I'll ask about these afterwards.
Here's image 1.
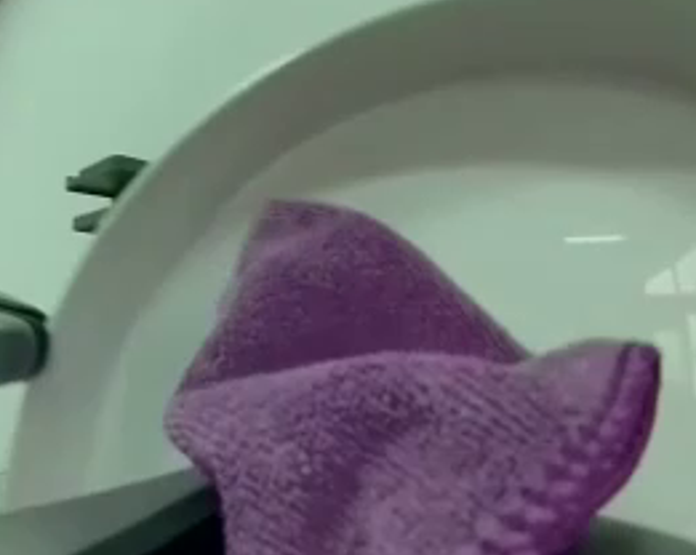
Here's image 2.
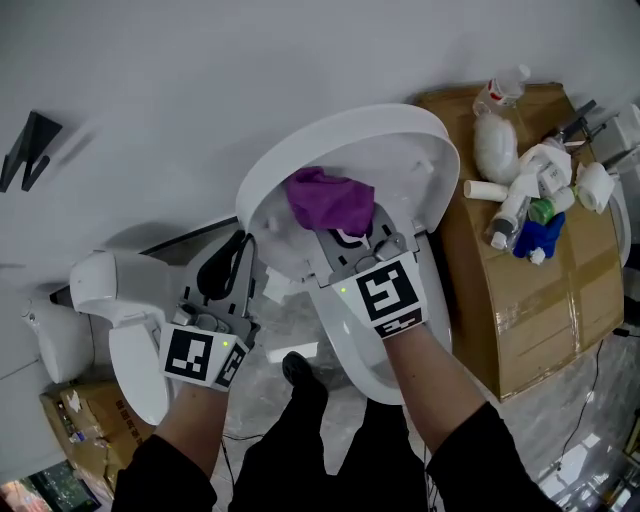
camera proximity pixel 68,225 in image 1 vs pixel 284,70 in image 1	pixel 284,70 in image 1
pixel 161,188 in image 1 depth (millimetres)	130
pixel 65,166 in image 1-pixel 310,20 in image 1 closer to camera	pixel 310,20 in image 1
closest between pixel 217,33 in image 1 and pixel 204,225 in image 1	pixel 204,225 in image 1
